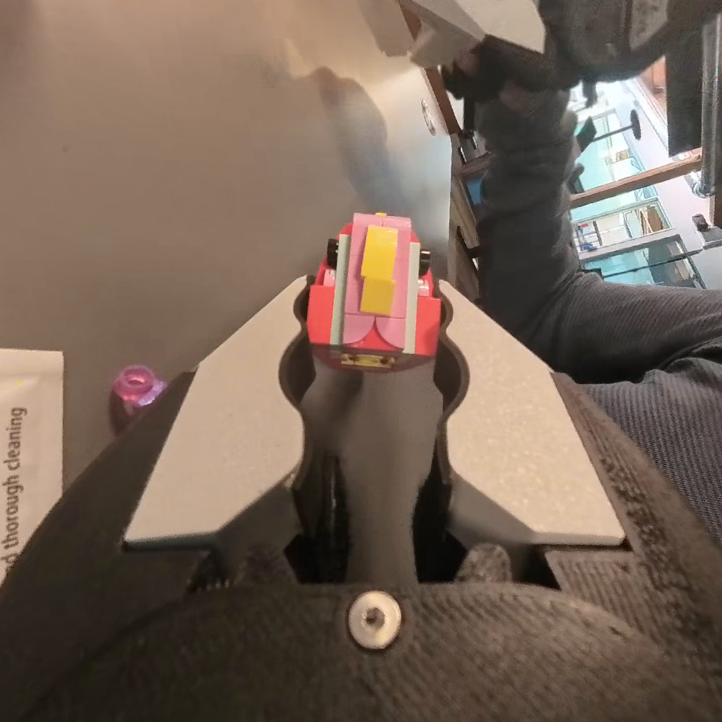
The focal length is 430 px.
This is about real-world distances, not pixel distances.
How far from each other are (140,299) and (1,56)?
54 millimetres

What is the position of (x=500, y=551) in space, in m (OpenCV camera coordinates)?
(0.020, 0.026, 0.062)

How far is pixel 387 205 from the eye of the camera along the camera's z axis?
0.848 ft

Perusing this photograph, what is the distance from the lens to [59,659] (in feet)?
0.18

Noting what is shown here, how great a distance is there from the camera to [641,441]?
0.27 metres

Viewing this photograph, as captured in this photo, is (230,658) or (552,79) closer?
(230,658)

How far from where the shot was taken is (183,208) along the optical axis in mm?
119

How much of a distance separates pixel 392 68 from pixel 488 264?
0.18 m

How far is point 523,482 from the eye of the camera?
0.233 feet

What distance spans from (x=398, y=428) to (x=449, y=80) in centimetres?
23.8

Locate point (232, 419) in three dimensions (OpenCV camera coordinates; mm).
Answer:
(-24, 10, 84)

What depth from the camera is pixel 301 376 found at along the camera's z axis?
0.338 feet

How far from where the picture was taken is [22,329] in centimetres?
8.2

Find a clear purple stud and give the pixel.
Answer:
(136,388)

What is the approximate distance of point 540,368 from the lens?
9.4 centimetres

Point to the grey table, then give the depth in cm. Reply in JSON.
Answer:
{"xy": [144, 145], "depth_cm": 11.1}

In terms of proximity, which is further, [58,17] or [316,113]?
[316,113]

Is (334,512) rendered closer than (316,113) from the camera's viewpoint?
Yes

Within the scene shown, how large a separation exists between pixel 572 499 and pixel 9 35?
0.14 metres
